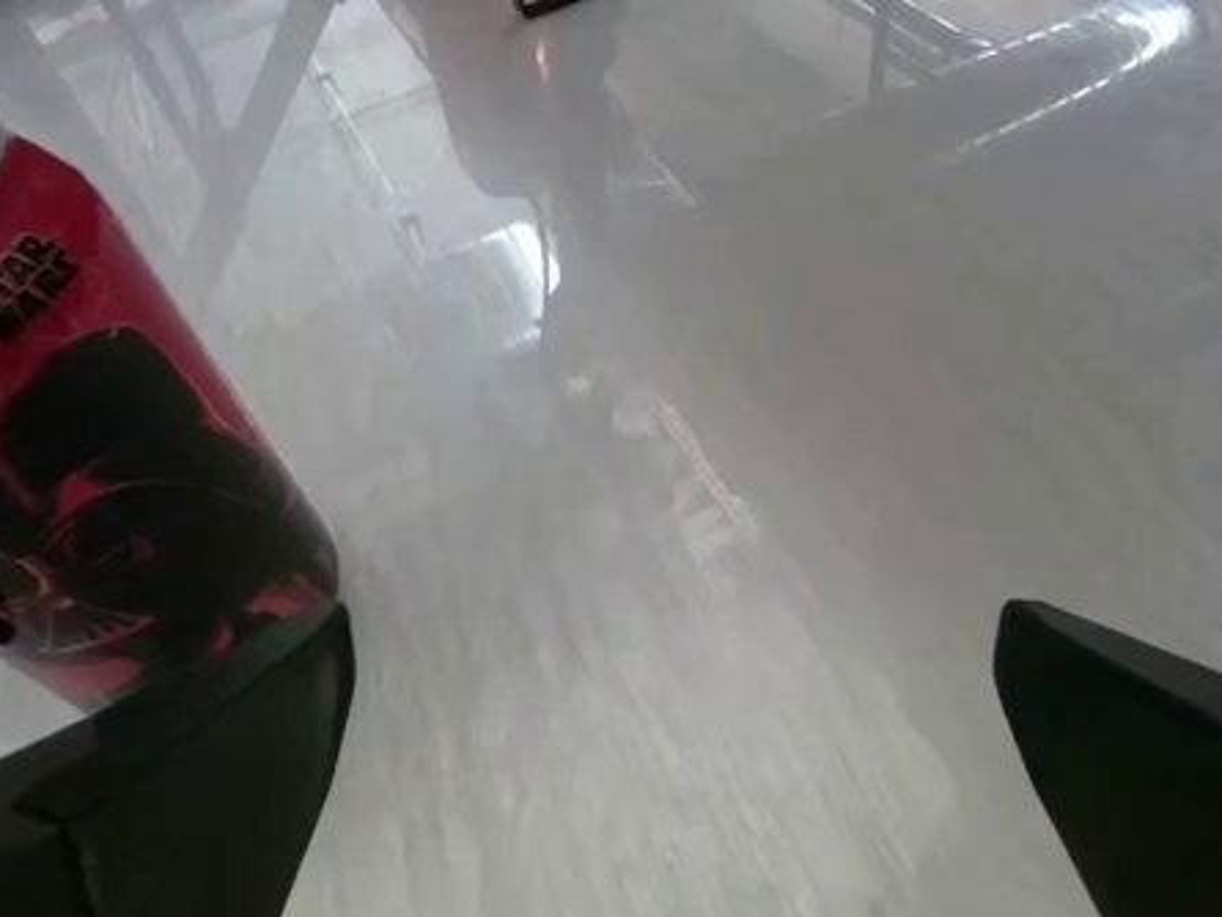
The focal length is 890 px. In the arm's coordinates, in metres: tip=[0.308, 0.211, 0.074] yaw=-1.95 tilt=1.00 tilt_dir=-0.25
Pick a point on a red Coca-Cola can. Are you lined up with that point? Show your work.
Red Coca-Cola can: at (1, 413)
Spot straight below the gripper: (742, 824)
Gap right in the picture ≈ -0.090 m
Gap up in the picture ≈ 0.031 m
Picture right, in the arm's axes = (cos(yaw), sin(yaw)) = (cos(-1.95), sin(-1.95)) = (-0.370, -0.929)
Picture up, in the arm's axes = (-sin(yaw), cos(yaw)) = (0.929, -0.370)
Move = gap right · picture right + gap up · picture up = -0.090 · (-0.370, -0.929) + 0.031 · (0.929, -0.370) = (0.062, 0.072) m
New position = tip + move = (0.308, 0.211) + (0.062, 0.072) = (0.370, 0.283) m
Distance to move = √(0.062² + 0.072²) = 0.095 m
Lined up (within 0.02 m)? 0.095 ≥ 0.02, so no
